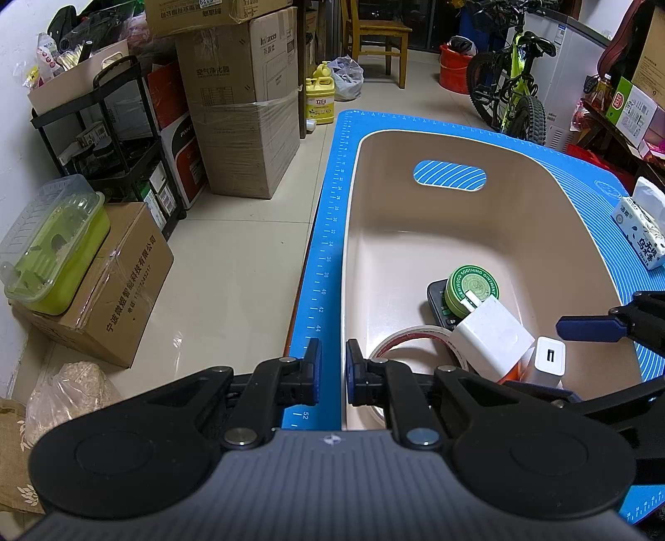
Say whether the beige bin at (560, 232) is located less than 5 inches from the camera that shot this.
No.

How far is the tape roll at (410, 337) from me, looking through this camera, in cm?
23.1 centimeters.

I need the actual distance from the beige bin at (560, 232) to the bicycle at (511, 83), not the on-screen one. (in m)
Roughly 0.934 meters.

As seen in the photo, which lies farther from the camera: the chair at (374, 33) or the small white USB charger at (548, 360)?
The chair lies farther out.

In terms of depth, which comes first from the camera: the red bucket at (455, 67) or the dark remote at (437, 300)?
the dark remote

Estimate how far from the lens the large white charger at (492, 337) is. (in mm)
186 millimeters, roughly.

